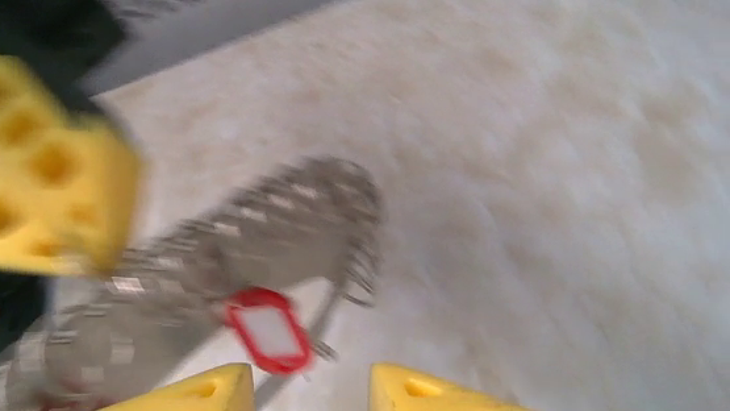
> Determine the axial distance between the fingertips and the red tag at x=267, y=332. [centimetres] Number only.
6.6
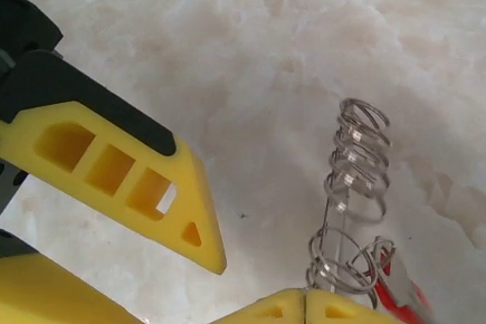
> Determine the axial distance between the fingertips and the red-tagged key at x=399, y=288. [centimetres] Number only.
10.4
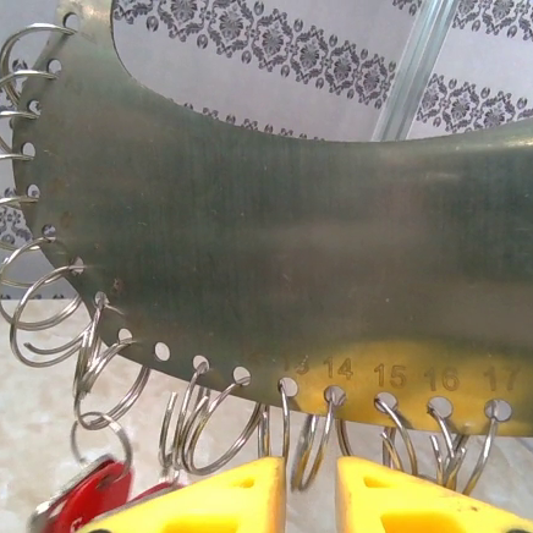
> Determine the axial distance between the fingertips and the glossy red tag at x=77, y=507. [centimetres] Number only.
0.9
